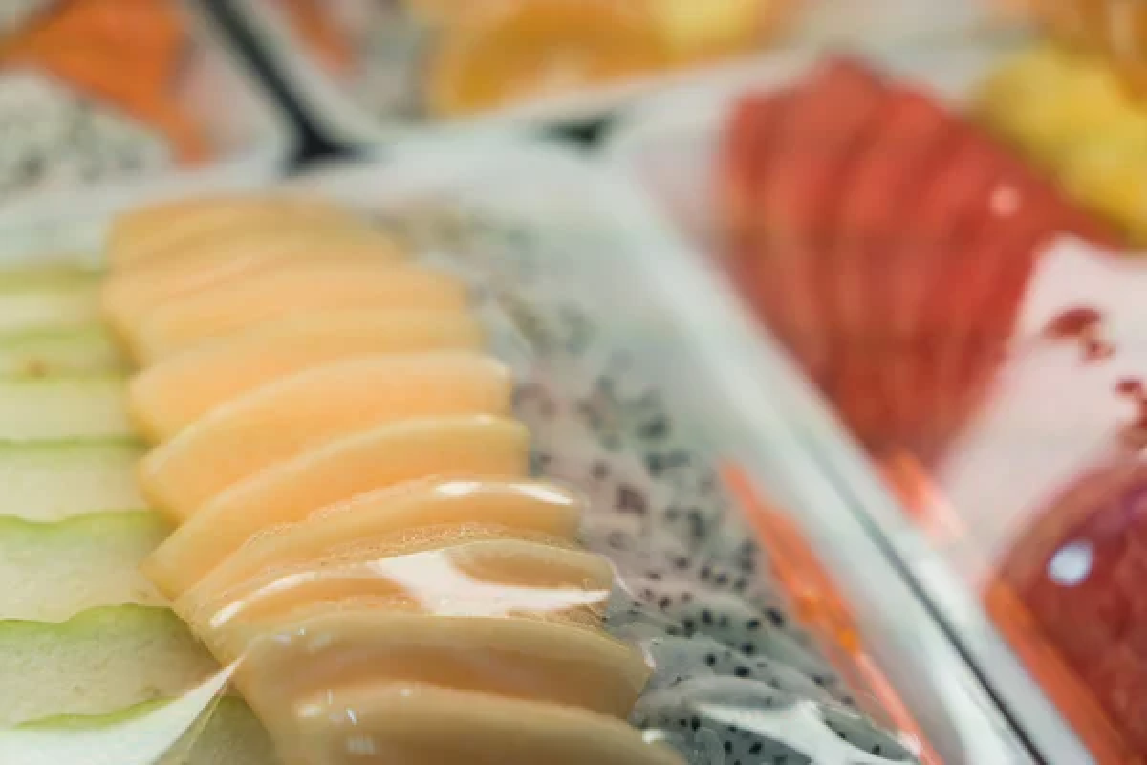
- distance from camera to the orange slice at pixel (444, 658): 240 mm.
